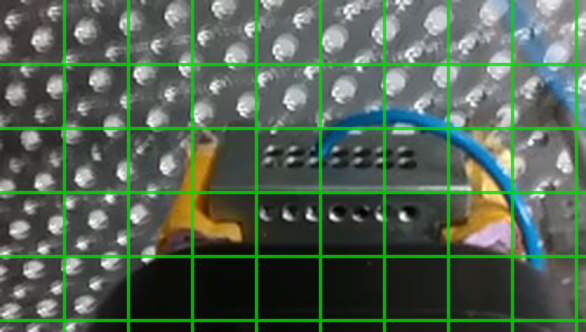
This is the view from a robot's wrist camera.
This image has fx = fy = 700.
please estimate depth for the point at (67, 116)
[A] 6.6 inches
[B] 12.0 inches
B
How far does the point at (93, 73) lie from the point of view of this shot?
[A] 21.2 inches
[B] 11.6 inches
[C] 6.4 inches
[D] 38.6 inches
B
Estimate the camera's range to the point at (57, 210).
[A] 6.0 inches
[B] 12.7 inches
B
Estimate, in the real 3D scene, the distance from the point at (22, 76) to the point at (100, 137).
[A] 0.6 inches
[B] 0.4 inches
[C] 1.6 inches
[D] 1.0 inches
C
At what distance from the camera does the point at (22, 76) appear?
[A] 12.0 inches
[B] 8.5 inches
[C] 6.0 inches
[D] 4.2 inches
A
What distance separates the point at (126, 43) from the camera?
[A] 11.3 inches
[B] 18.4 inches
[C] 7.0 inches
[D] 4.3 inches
A
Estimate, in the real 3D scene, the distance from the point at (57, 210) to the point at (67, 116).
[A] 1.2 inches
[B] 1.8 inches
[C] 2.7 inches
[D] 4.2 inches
B
